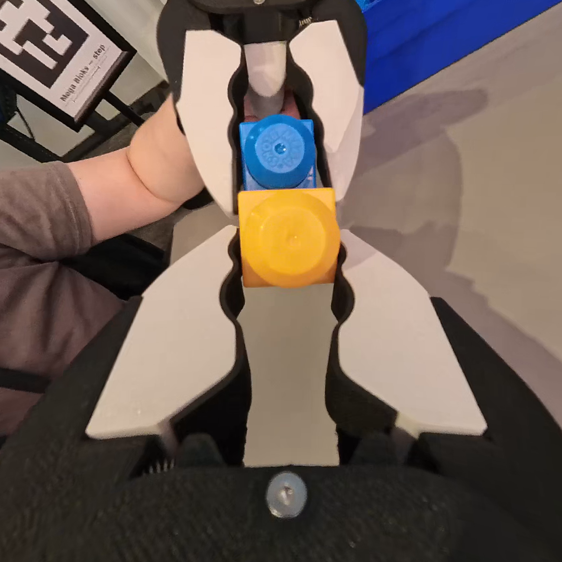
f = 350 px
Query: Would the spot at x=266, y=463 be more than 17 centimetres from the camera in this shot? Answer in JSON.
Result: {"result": true}
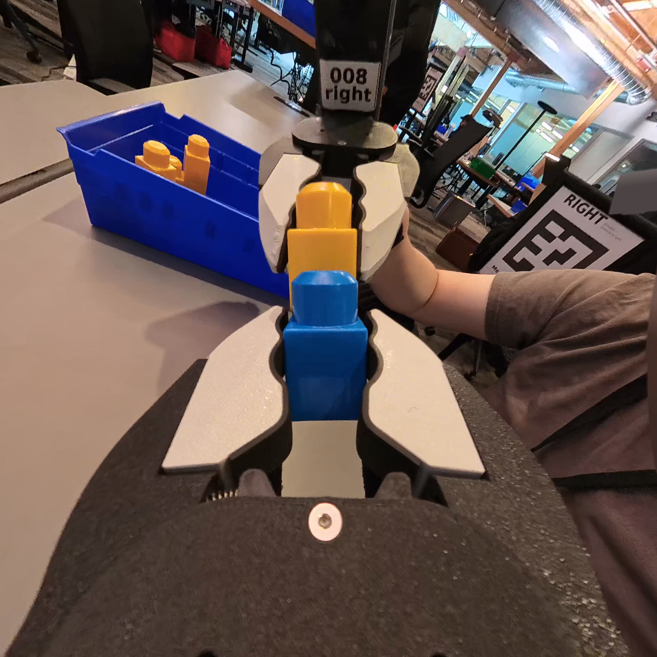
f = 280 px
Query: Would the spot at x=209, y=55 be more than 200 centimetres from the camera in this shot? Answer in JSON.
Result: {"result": true}
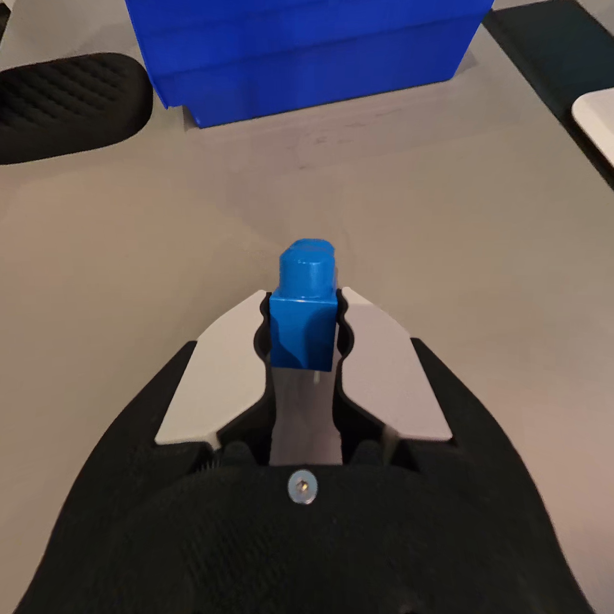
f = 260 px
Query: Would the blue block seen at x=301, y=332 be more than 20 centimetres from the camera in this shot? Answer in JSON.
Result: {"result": false}
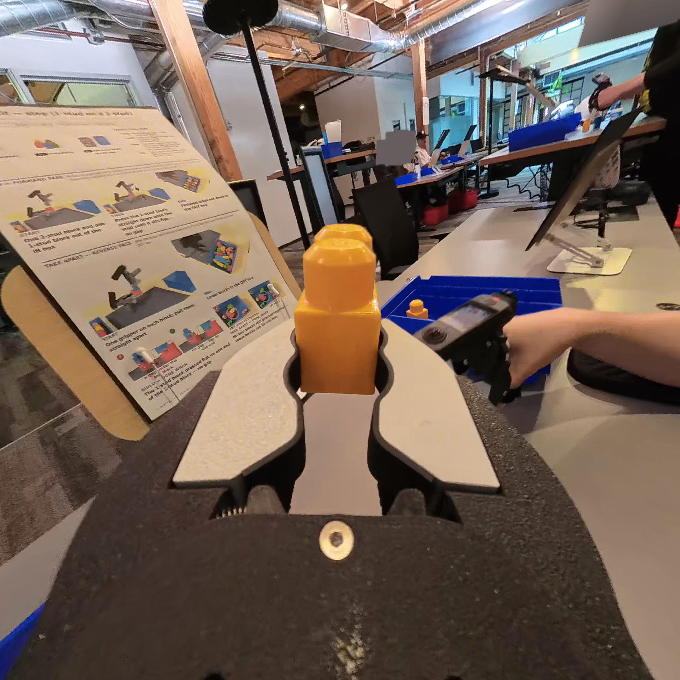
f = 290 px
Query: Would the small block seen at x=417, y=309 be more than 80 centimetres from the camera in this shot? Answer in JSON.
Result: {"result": false}
